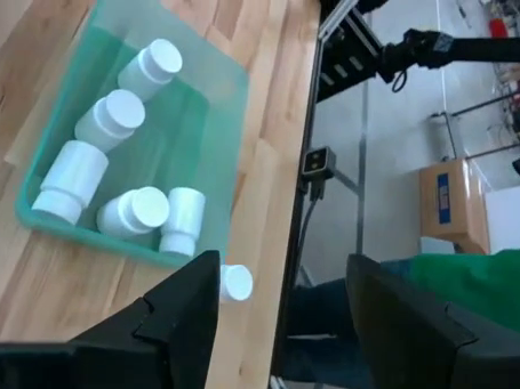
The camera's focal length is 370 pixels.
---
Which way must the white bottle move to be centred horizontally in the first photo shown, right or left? right
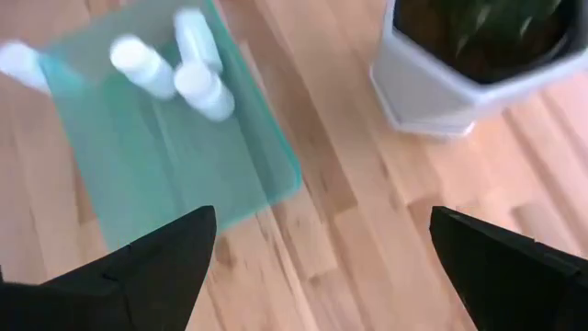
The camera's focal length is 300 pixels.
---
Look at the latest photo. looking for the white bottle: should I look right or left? left
